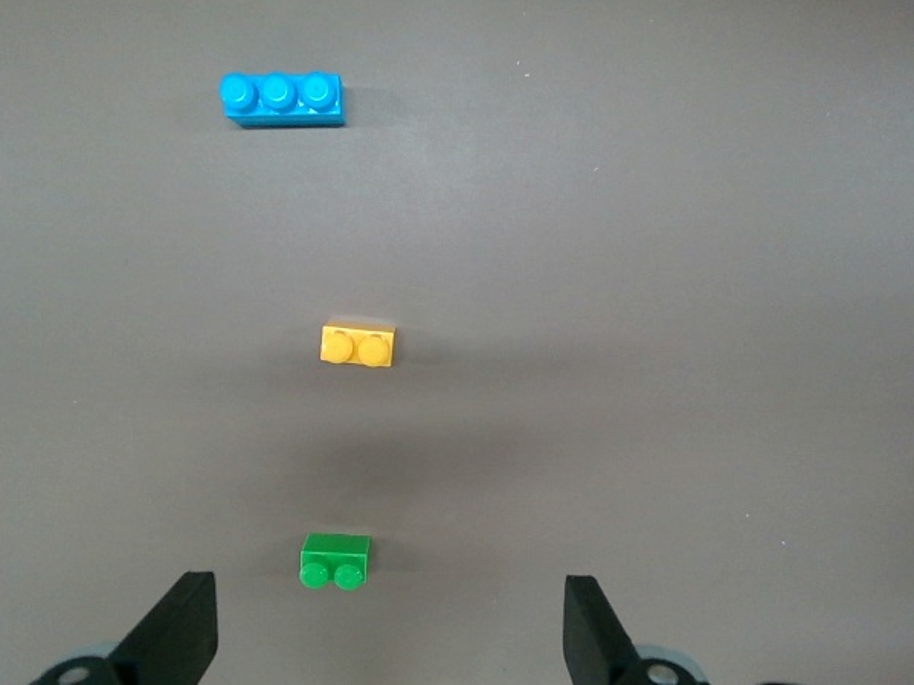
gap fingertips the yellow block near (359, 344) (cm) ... 37
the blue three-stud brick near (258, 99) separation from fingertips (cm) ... 43
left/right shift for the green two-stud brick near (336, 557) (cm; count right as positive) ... -8
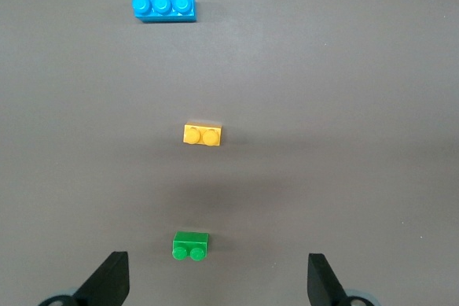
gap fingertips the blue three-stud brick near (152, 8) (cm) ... 43
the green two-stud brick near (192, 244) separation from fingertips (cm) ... 42
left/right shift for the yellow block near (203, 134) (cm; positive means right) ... -5
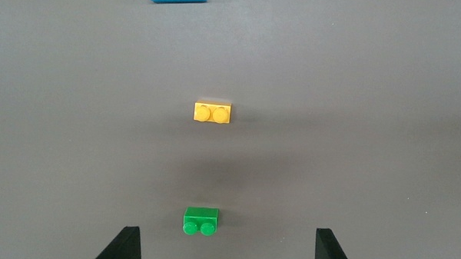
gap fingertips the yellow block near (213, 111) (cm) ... 37
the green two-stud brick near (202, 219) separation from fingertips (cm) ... 42
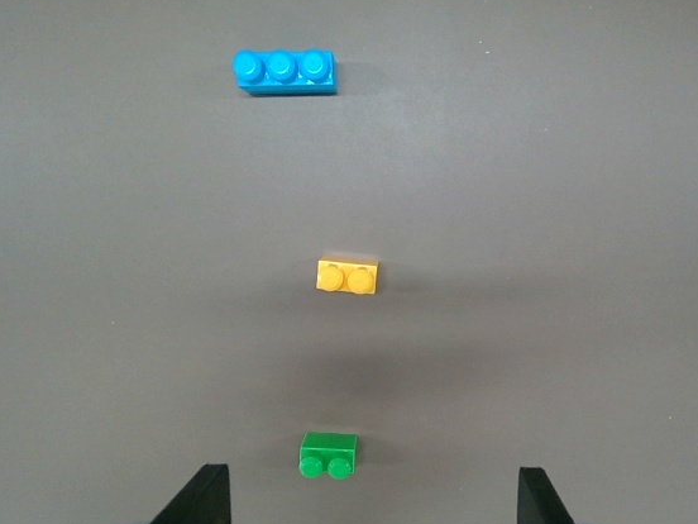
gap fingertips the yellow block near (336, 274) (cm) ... 37
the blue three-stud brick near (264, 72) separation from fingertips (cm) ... 43
